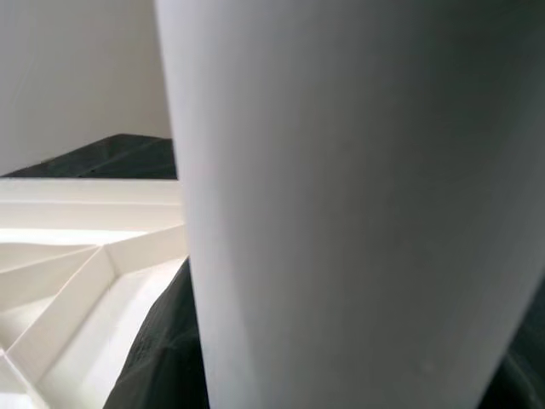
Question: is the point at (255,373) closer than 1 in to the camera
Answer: No

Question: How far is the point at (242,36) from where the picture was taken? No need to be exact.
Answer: 2 in

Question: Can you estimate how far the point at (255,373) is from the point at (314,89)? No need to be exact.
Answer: 2 in

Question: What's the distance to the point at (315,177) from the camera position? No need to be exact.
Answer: 2 in

